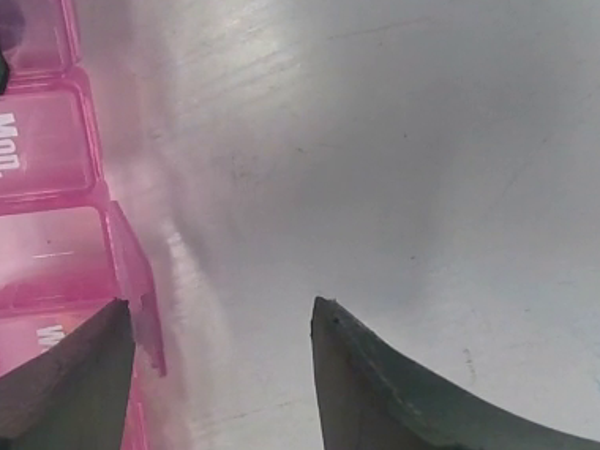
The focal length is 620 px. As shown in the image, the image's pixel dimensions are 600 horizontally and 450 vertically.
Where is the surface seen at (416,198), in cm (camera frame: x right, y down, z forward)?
(3.0, -0.7, 16.7)

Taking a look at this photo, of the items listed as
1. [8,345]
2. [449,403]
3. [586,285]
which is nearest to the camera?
[449,403]

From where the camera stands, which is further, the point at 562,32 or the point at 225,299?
the point at 225,299

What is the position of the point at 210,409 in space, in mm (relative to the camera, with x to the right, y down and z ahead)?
(-28, 57, 187)

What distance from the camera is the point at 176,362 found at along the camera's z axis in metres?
0.182

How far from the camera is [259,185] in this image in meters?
0.166

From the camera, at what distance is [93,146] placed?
0.131m

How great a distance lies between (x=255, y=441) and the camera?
19.0 centimetres

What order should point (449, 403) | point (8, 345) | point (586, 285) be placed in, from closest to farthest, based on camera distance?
point (449, 403)
point (8, 345)
point (586, 285)

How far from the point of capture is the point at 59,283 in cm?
14.6

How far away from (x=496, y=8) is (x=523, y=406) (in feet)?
0.361

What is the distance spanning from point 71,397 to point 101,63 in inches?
3.96

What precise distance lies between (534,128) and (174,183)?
9.3cm

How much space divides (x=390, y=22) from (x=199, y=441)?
13.5 centimetres

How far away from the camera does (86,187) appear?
0.443 ft

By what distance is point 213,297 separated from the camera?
17.6 centimetres

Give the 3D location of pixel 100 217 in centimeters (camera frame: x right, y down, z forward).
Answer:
(-4.8, -0.2, 14.1)

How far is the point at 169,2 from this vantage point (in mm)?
152

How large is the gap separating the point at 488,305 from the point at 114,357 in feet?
0.349

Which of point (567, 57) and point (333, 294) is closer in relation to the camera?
point (567, 57)

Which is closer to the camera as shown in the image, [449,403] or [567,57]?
[449,403]

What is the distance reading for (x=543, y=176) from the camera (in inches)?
6.44

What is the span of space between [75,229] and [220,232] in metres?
0.043
